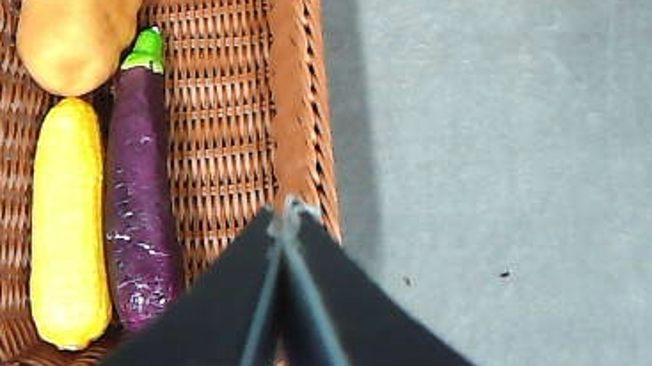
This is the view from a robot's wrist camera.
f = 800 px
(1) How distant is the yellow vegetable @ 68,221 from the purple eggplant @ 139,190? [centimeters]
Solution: I'd say 4.0 centimeters.
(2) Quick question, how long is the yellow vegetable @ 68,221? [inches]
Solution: 5.1 inches, roughly.
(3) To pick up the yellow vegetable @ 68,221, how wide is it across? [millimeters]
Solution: Something like 35 millimeters.
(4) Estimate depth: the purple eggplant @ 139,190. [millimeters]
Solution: Roughly 421 millimeters.
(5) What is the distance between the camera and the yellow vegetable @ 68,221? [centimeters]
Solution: Somewhere near 41.9 centimeters.
